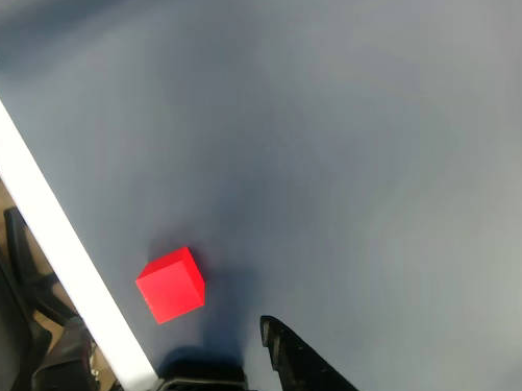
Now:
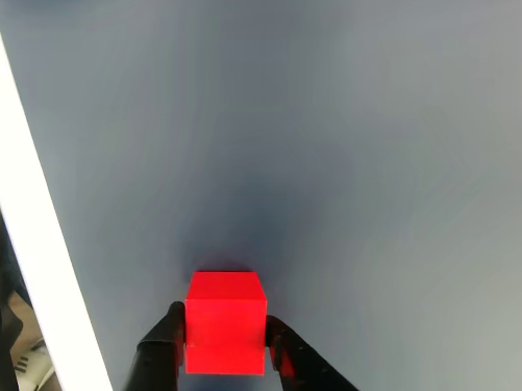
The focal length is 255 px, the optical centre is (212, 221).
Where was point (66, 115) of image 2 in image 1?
[59, 142]
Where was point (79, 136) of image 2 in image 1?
[72, 156]
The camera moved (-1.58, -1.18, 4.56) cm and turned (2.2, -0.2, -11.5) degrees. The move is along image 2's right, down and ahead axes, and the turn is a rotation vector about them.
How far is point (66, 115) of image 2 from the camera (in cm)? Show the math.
In image 1: (59, 142)
Lens distortion: small
With the camera's turn undone = (59, 142) rotated by (-2.2, 0.2, 11.5) degrees = (80, 124)
Shift in x = 80 - 66 = 14 px
Pixels from centre = 80 - 212 = -132 px
Depth = (focal length · move right - pixels from centre · move ahead) / shift = (255 · (-1.58) - (-132) · 4.56) / 14 = (-402.9 - (-601.92)) / 14 = 199.02 / 14 = 14.2 cm
